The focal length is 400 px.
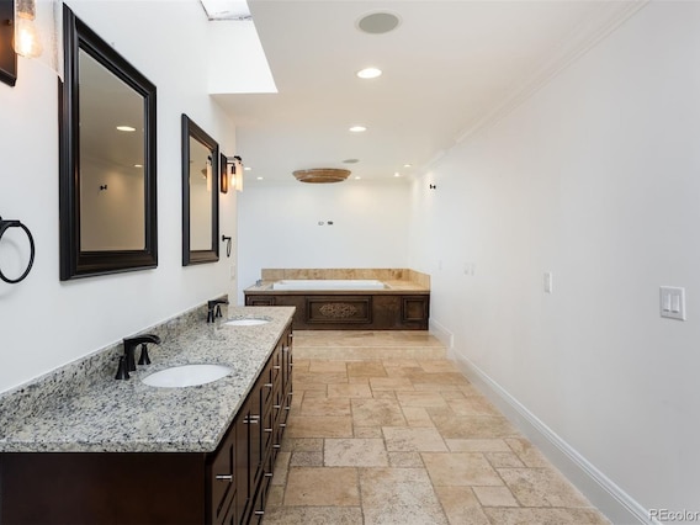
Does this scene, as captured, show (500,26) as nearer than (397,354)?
Yes

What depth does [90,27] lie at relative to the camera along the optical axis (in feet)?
4.66

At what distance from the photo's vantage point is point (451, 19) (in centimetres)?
200

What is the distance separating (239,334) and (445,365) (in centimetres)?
301

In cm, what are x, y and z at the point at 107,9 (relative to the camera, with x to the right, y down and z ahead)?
(-97, -101, 154)

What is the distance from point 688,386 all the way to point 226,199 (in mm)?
3054

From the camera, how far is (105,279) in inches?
59.9

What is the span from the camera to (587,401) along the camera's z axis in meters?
2.15

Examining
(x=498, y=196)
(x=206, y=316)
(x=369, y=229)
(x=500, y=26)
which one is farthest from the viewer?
(x=369, y=229)

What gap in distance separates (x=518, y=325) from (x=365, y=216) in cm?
448

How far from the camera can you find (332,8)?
6.19 feet

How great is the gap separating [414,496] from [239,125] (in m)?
3.25

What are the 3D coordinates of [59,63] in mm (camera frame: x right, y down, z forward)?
(-863, -591, 1140)

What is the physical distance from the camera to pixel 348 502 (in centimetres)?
208

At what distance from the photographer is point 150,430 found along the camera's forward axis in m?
1.03

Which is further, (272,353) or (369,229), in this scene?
(369,229)

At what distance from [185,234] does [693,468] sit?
2.56 metres

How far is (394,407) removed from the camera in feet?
11.0

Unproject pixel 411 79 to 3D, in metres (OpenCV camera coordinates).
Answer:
(0.41, -1.24, 2.70)

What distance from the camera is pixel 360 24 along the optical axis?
2024 millimetres

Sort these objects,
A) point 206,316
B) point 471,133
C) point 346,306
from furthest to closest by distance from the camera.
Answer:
1. point 346,306
2. point 471,133
3. point 206,316

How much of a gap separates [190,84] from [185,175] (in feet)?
2.04

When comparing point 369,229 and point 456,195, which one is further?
point 369,229
